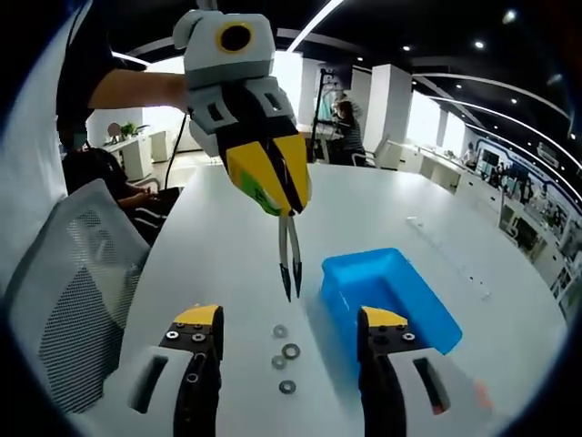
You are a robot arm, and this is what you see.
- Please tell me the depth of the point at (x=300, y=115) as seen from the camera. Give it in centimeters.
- About 370.2 centimeters.
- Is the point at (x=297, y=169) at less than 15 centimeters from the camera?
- Yes.
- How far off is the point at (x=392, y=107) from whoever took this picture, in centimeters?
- About 311.4 centimeters.
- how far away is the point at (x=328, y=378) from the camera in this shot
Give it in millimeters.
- About 143 millimeters.
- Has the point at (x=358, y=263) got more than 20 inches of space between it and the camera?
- No.
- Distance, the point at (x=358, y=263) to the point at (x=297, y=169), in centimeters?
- About 17.5 centimeters.
